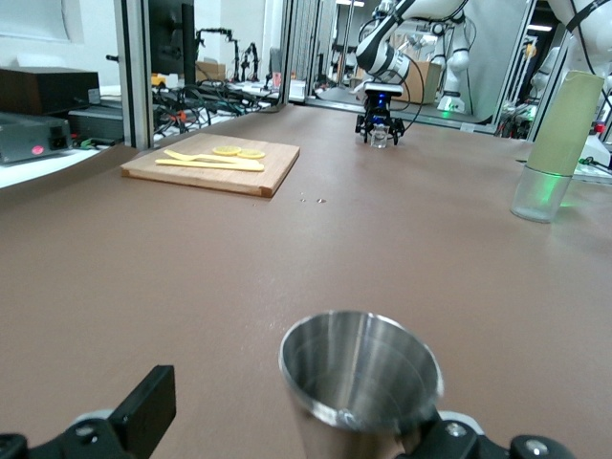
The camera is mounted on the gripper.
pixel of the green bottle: (559, 134)
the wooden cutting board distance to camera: 22.4 inches
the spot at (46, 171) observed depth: 21.9 inches
